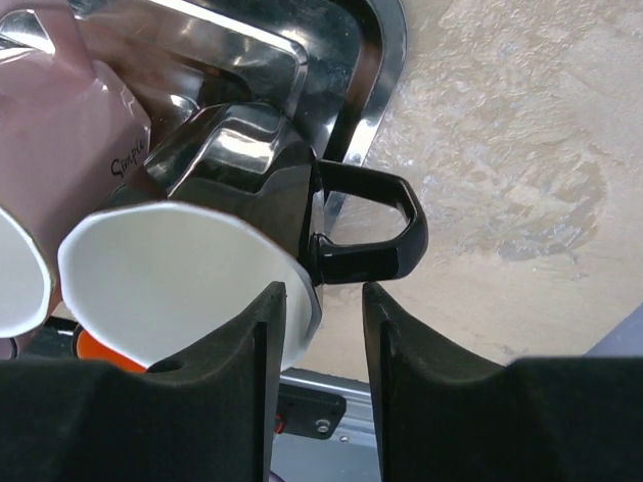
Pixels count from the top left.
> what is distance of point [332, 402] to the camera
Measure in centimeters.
~36.6 cm
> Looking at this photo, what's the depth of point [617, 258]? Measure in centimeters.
~24.8 cm
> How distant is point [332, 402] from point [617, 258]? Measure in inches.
~10.0 in
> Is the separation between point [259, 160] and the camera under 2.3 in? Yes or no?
no
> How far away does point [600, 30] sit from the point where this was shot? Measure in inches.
~6.8 in
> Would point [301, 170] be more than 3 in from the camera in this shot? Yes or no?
yes
